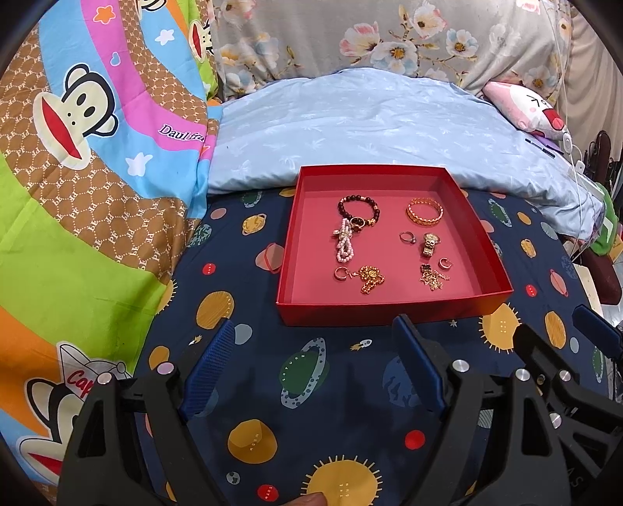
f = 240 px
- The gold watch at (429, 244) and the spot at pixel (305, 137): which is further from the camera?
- Farther: the spot at pixel (305, 137)
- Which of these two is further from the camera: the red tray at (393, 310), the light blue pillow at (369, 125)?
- Looks like the light blue pillow.
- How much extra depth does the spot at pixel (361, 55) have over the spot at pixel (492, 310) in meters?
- About 0.561 metres further away.
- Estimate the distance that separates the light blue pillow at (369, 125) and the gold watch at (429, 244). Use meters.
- Somewhere around 0.362 metres.
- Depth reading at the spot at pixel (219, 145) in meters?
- I'd estimate 0.470 metres.
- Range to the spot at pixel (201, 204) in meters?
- Approximately 0.386 metres.
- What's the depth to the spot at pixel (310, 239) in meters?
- 0.318 metres or so.
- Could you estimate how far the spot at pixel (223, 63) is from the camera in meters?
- Approximately 0.752 metres.
